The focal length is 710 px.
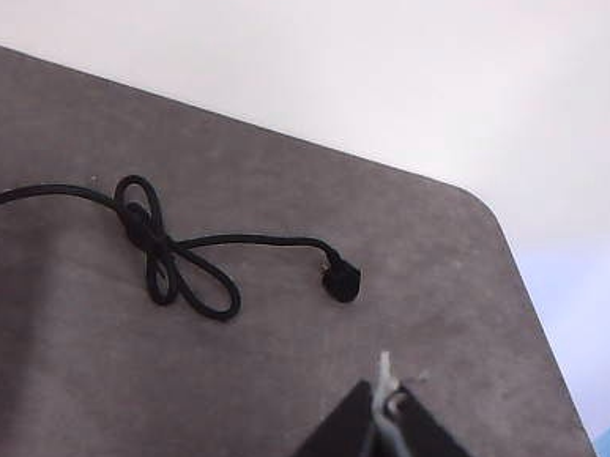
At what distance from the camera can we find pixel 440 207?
0.857 metres

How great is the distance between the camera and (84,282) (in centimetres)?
55.6

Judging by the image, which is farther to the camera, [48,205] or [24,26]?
[24,26]

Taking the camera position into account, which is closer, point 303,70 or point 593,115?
point 303,70

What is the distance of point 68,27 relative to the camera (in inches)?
27.68

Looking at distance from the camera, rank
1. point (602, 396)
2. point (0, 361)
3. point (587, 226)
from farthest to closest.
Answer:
1. point (602, 396)
2. point (587, 226)
3. point (0, 361)

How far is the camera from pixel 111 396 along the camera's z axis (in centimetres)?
49.6

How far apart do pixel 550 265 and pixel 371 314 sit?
48.8cm

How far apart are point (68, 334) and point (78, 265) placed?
67 millimetres

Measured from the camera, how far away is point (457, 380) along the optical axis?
65.0cm

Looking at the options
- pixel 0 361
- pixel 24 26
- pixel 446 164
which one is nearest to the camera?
pixel 0 361

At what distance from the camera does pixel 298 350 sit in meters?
0.595

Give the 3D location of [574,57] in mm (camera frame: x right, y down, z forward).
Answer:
(299, -191, 775)

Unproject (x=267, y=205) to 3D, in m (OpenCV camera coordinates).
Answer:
(-0.037, -0.022, 0.712)

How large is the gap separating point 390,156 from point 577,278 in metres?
0.415

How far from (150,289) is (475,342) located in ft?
1.071

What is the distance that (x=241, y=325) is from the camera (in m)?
0.589

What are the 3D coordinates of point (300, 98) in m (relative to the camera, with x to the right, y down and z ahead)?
(-0.004, -0.142, 0.787)

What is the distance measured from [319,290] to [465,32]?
0.318 metres

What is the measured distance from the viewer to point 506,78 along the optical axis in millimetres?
789

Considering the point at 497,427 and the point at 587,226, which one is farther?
the point at 587,226

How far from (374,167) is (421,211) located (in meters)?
0.080

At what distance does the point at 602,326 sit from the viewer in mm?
1176
